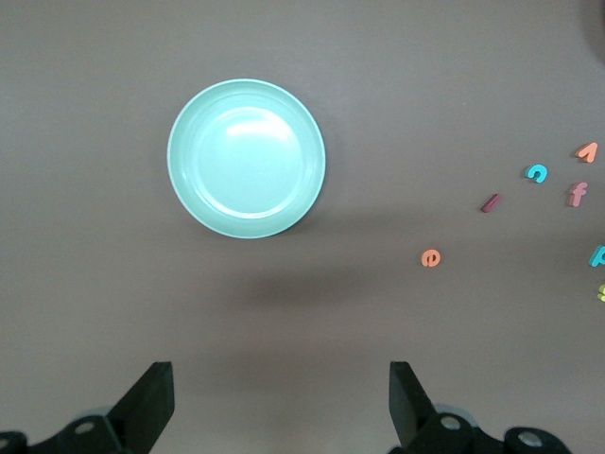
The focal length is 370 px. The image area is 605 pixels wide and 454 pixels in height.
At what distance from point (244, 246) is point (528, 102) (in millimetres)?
420

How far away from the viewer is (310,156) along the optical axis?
470 mm

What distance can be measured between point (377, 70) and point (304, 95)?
3.80 inches

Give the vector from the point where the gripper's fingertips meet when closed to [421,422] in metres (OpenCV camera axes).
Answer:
(0.046, -0.003, -0.052)

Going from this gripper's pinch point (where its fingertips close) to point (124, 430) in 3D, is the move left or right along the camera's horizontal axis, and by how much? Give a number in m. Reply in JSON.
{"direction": "left", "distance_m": 0.046}

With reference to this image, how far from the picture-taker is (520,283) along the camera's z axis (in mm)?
523

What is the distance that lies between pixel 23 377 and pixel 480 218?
70.7cm

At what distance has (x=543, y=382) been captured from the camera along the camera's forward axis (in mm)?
558

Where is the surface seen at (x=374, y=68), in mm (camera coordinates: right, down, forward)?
(87, -205, 460)

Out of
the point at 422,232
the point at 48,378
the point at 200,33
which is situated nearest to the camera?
the point at 200,33

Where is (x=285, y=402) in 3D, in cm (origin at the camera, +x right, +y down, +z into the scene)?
(-3.1, 26.2, 55.9)

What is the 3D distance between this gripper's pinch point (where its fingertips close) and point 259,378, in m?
0.421

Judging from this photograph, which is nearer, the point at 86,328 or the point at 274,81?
the point at 274,81

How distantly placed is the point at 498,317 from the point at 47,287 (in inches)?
25.63

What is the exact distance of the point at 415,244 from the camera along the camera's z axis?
509mm

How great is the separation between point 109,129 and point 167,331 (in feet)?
0.951

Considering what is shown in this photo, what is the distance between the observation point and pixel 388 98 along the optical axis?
46.8 cm

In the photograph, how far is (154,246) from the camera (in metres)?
0.505

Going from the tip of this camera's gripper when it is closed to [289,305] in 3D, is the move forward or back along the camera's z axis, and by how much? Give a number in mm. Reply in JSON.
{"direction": "forward", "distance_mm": 361}

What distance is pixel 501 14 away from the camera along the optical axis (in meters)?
0.448

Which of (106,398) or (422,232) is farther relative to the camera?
(106,398)

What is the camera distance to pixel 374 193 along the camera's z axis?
493 mm

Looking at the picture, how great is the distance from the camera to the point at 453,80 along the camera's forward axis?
46.4cm

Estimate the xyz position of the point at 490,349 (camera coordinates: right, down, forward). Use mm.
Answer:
(276, 177, 544)

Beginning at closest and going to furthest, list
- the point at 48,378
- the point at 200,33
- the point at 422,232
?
the point at 200,33
the point at 422,232
the point at 48,378

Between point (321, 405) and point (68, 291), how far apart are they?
40.8 centimetres

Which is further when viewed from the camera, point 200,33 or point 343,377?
point 343,377
